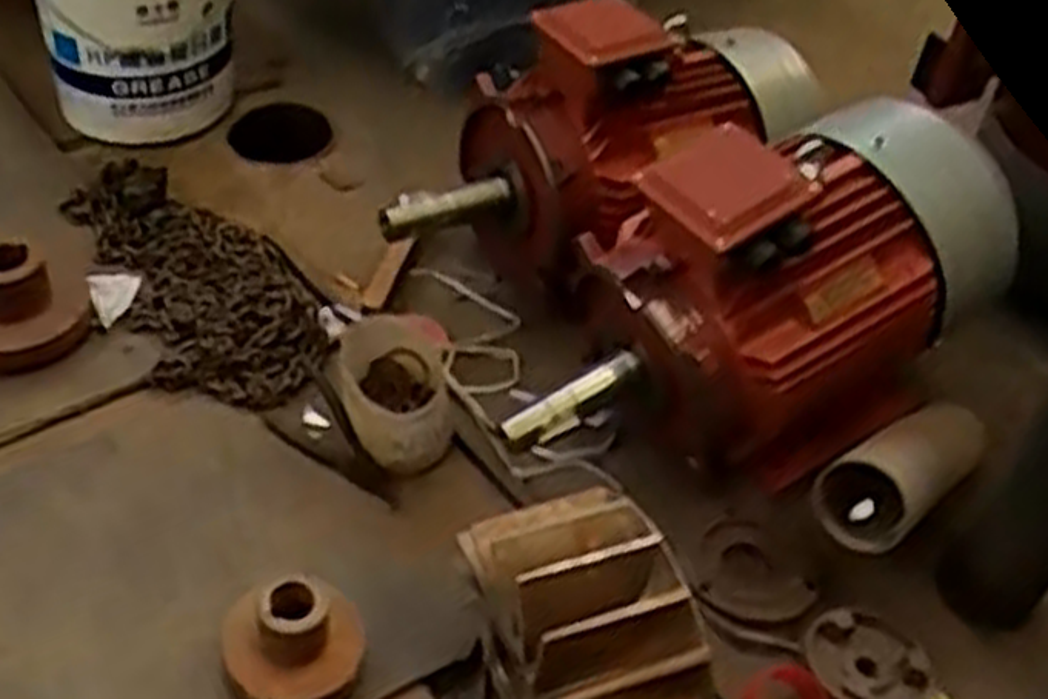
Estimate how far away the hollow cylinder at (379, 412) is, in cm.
122.8
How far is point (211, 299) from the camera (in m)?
1.341
